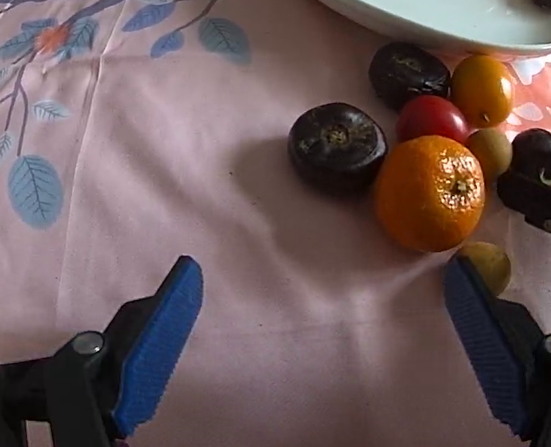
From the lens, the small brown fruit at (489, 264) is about 14 cm away.
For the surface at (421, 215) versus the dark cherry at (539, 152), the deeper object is the dark cherry at (539, 152).
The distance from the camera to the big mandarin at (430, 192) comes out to 14 cm.
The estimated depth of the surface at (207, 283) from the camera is 16 cm.
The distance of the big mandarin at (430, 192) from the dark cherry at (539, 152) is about 8 cm.
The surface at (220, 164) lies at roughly 18 cm from the camera.
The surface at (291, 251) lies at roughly 16 cm from the camera.
